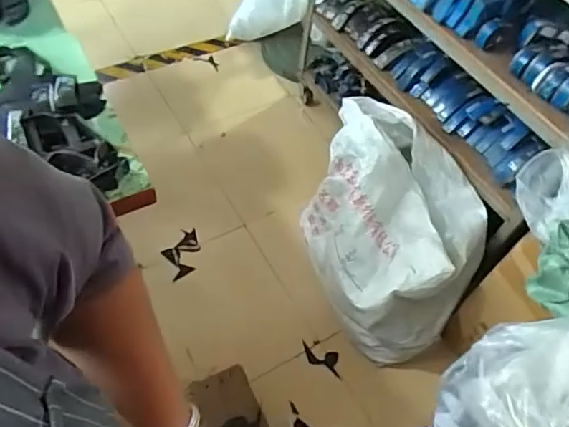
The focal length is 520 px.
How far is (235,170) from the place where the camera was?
184.4cm

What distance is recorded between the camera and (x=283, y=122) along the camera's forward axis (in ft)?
6.733

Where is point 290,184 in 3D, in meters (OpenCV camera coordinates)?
(0.022, -0.103, 1.840)

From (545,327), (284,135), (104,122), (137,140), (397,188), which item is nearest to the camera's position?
(545,327)

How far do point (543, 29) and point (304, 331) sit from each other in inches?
45.97

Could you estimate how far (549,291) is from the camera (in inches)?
40.91

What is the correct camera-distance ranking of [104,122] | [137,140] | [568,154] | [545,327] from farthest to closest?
1. [137,140]
2. [568,154]
3. [104,122]
4. [545,327]

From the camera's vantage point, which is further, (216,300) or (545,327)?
(216,300)

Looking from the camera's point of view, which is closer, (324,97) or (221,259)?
(221,259)

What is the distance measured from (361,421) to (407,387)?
0.179 meters

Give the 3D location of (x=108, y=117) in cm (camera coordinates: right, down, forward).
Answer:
(-35.2, -19.3, 103.4)

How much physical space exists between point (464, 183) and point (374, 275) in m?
0.404

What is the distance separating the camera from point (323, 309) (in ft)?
5.834

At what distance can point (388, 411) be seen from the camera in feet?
4.966

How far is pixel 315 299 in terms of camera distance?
1.784 metres

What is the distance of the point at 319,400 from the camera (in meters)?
1.515

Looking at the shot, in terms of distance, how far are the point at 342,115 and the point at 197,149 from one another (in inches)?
22.19

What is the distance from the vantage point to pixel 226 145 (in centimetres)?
191.6

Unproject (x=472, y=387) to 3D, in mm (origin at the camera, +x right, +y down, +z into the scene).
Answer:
(249, 230, 683)

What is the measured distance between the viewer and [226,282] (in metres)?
1.807

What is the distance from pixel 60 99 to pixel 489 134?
3.935 feet

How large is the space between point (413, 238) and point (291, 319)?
612 millimetres
